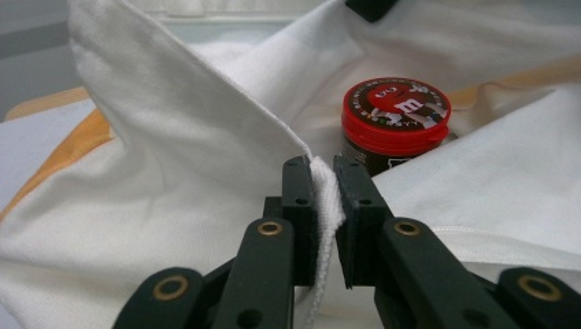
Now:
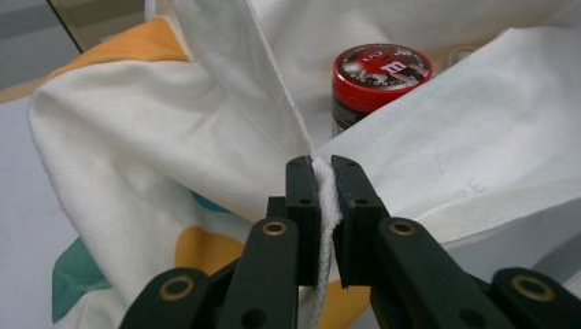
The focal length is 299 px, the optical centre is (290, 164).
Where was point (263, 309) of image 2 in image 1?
on the gripper
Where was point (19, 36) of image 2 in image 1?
[47, 50]
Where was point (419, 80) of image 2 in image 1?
[437, 121]
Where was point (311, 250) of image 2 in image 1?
on the gripper
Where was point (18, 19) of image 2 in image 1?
[47, 35]
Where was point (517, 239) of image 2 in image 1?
hidden
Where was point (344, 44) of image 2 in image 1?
[357, 76]
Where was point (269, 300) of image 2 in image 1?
on the gripper
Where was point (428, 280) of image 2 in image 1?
on the gripper
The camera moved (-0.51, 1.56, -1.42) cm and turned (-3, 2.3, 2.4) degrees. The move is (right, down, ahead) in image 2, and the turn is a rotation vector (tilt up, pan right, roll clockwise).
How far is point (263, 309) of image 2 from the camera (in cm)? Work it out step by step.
In image 1: it moves with the camera, so can't triangulate
Depth by eye ≈ 4.9 cm
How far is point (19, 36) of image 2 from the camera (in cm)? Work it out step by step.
In image 1: (47, 50)
Lens distortion: small
Corrected for the turn = (47, 50) rotated by (3, -2.3, -2.4) degrees = (16, 38)
Shift in x = 16 − 19 = -3 px, too small to triangulate
Depth by eye ≈ 105.2 cm
